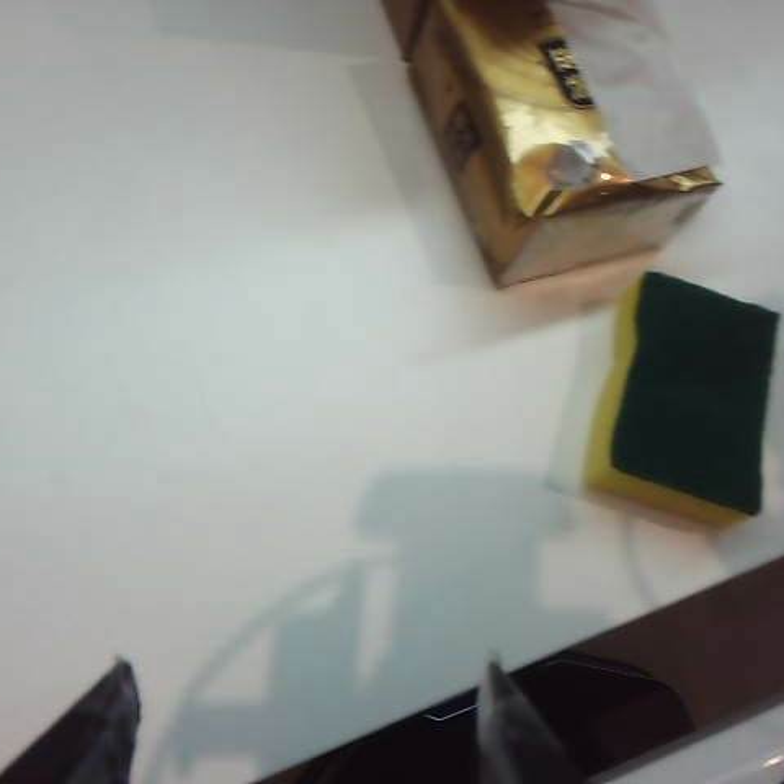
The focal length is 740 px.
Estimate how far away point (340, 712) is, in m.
0.290
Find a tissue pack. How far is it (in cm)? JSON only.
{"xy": [552, 200], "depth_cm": 31.9}
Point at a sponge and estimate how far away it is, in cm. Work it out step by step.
Location: (680, 420)
Opposite edges: (667, 510), (714, 293)
Span in pixels = sqrt((714 - 667)**2 + (510 - 293)**2) = 222 px
Actual span ~ 10.5 cm
Depth = focal length * actual span / span in pixels = 740 * 10.5 / 222 = 35.0 cm
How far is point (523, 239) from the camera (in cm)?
33.0
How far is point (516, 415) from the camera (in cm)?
34.5
